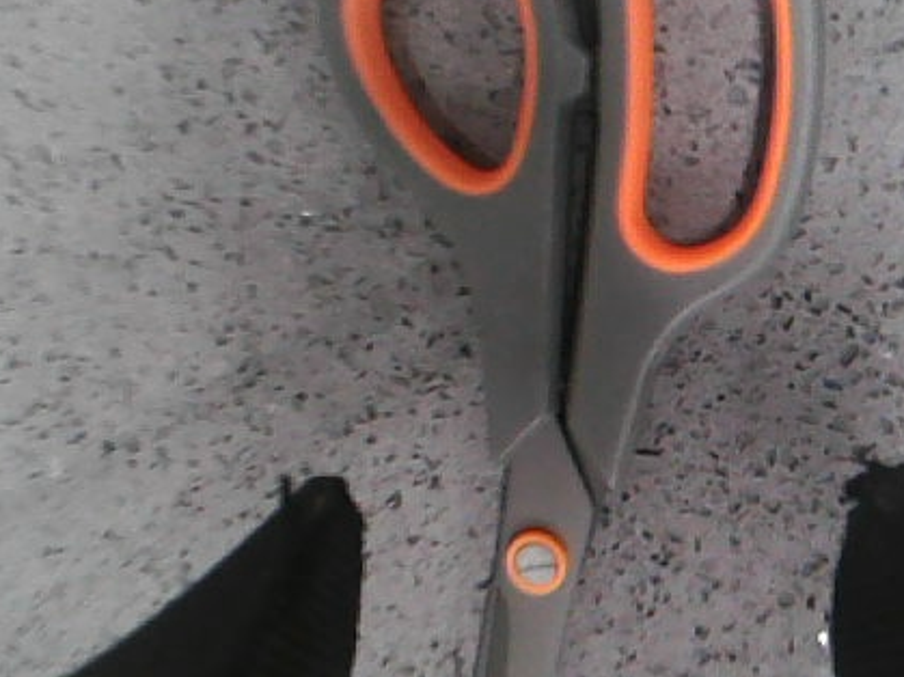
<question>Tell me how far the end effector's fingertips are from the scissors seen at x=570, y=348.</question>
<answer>Around 5.8 cm.</answer>
